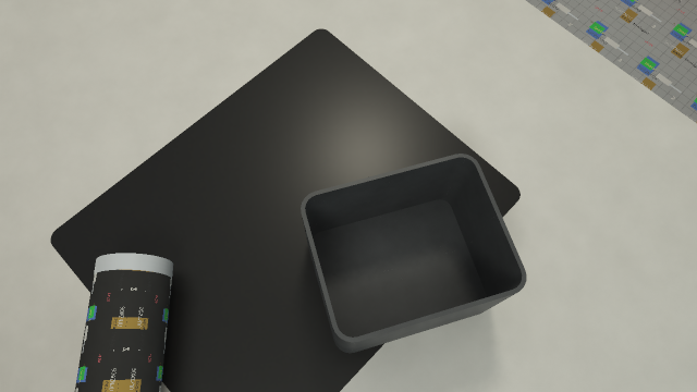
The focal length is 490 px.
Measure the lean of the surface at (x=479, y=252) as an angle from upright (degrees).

0 degrees

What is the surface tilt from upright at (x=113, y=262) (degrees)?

80 degrees

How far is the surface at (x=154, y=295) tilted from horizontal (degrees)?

56 degrees

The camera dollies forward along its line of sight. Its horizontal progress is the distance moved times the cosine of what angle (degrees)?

68 degrees

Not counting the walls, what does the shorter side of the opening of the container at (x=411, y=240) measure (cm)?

12.3 cm

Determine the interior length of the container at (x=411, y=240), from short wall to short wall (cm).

15.5 cm

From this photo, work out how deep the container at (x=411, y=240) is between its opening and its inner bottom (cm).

10.2 cm

